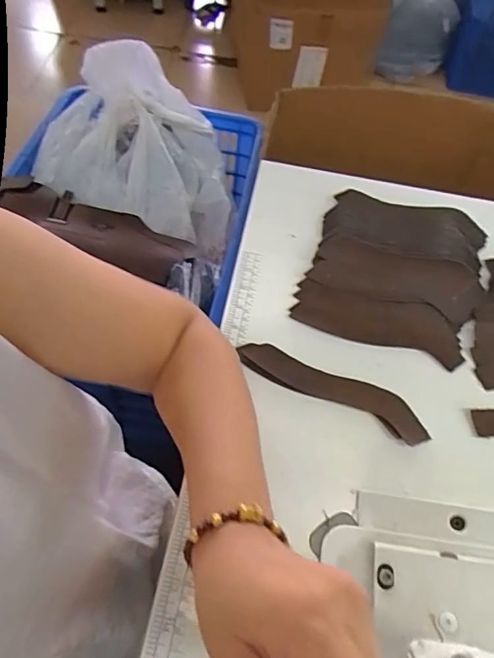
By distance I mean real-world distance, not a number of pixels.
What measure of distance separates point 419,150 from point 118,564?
97.9 cm

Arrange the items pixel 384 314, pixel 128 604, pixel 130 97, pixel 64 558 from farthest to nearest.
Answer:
pixel 130 97, pixel 384 314, pixel 128 604, pixel 64 558

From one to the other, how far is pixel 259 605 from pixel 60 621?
234mm

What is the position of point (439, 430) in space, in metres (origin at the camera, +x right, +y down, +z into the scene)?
(0.172, 0.090, 0.454)

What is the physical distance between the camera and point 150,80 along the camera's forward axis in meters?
0.932

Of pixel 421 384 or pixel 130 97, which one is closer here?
pixel 421 384

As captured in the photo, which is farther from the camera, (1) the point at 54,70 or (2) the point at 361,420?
(1) the point at 54,70

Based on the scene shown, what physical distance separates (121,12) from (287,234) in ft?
7.313

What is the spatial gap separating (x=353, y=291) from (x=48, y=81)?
2222 mm

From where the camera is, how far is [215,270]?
2.731ft

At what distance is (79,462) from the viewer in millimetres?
343

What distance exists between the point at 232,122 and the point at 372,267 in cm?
59.9

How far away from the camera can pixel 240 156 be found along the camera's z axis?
1.063 meters

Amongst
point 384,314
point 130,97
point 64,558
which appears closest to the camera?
point 64,558

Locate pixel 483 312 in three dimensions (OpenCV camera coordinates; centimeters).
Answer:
(23.9, -1.7, 51.5)

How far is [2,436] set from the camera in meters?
0.277

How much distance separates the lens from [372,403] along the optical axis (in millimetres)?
464

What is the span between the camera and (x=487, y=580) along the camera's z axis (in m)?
0.367

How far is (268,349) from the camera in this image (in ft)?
1.586

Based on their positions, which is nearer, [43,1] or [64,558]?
[64,558]

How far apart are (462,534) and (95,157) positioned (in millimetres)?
800

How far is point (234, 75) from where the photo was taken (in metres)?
2.165

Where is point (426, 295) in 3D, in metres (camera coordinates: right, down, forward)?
(0.183, -0.034, 0.521)
